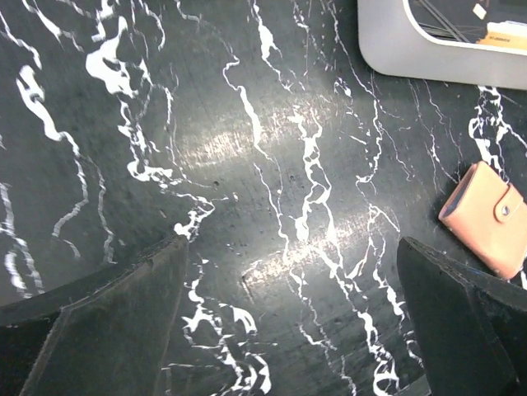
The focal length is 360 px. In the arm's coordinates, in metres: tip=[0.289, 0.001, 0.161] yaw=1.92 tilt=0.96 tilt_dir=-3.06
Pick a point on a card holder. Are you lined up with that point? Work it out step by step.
Card holder: pixel (487, 216)
Spot straight below the gripper: (228, 228)
Gap right in the image ≈ 0.253 m
Gap up in the image ≈ 0.009 m
Image right, in the arm's axes = (cos(yaw), sin(yaw)) = (cos(1.92), sin(1.92)) = (-0.342, 0.940)
Image up, in the arm's axes = (-sin(yaw), cos(yaw)) = (-0.940, -0.342)
Move = gap right × image right + gap up × image up = 0.253 × (-0.342, 0.940) + 0.009 × (-0.940, -0.342) = (-0.095, 0.235) m
Goal = tip + move = (0.289, 0.001) + (-0.095, 0.235) = (0.194, 0.236) m
Length of the move = √((-0.095)² + 0.235²) = 0.253 m
Lined up (within 0.02 m)? 0.253 ≥ 0.02, so no
